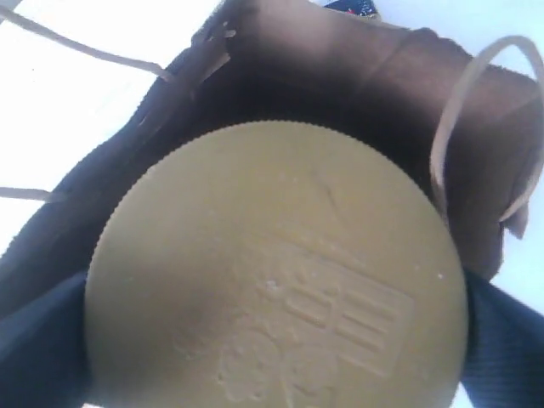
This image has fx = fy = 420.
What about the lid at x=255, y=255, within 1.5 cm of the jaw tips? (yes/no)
no

